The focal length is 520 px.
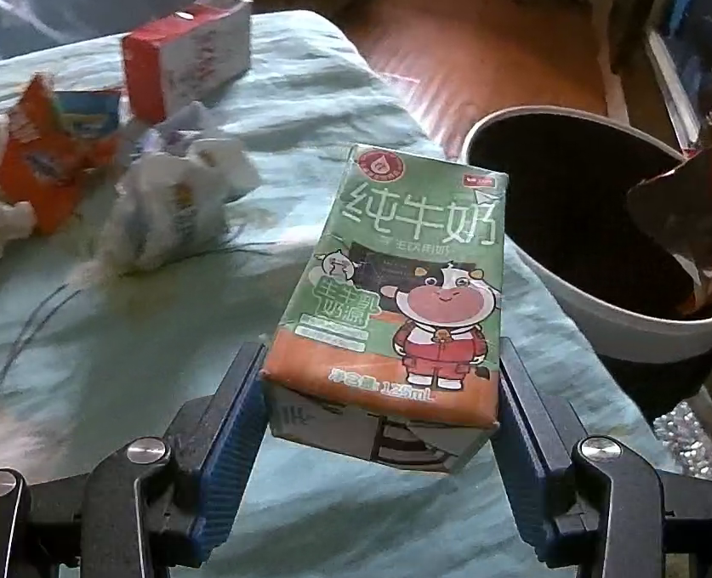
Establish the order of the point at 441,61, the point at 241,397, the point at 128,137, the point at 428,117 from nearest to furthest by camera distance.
the point at 241,397
the point at 128,137
the point at 428,117
the point at 441,61

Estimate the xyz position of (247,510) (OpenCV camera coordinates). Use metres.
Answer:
(-0.032, 0.066, 0.143)

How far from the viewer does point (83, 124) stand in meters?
0.22

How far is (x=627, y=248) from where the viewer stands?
0.37 metres

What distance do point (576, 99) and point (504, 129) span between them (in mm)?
1197

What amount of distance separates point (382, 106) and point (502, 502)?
0.22m

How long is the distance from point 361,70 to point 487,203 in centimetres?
20.1

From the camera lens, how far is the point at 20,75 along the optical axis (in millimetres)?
293

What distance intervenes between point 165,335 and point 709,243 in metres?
0.20

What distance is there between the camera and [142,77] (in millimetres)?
243

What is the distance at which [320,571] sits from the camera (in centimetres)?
13.3

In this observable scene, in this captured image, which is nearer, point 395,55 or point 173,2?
point 173,2

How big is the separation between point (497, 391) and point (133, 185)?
139mm

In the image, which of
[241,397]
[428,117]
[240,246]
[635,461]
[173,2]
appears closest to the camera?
[635,461]

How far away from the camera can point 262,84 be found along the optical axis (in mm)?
288

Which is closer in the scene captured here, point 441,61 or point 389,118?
point 389,118

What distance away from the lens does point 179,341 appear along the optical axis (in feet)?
0.59

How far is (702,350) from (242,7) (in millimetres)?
320

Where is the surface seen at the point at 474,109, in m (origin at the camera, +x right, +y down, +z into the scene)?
(0.296, -0.444, 1.234)

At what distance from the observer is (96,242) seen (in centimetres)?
20.6

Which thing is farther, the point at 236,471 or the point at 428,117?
the point at 428,117

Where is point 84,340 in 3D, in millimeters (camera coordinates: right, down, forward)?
(-99, 21, 174)

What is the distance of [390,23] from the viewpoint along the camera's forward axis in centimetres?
154.7
